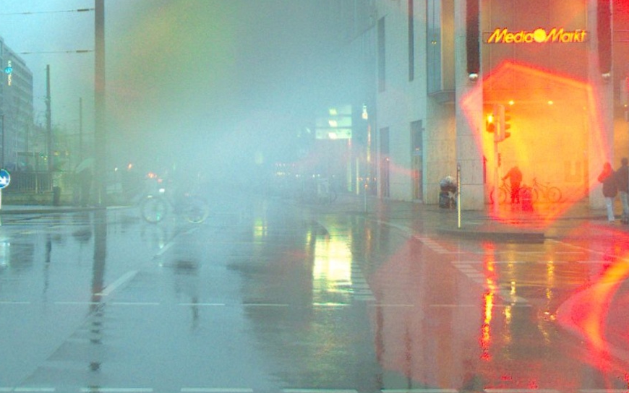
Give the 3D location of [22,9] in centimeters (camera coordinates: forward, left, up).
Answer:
(3846, 975, 599)

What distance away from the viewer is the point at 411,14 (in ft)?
181

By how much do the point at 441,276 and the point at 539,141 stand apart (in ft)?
23.4

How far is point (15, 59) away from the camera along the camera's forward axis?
127ft

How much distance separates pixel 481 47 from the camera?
4551 centimetres

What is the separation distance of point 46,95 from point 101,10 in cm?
715

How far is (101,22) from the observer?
45.0 m

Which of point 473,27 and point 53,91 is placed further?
point 473,27

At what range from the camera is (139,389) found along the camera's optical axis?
7.93 metres

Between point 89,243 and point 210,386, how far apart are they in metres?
36.7

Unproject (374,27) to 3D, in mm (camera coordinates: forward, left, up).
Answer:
(56530, -2857, 7802)

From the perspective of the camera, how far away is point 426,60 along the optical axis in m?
51.5

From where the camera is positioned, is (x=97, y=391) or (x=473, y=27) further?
(x=473, y=27)

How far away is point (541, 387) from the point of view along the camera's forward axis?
27.5 feet

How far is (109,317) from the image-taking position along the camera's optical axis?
1150 cm

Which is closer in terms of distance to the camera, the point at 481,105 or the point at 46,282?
the point at 46,282

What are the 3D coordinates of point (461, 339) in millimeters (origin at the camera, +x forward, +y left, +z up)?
(45720, -5660, -5257)

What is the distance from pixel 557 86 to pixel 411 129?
808 centimetres

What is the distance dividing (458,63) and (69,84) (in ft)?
51.6

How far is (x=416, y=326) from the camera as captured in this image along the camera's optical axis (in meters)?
53.2

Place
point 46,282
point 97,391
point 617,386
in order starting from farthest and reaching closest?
1. point 46,282
2. point 617,386
3. point 97,391

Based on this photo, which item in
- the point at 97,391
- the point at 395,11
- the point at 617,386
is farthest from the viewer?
the point at 395,11

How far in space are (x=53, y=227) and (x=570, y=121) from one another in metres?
24.6
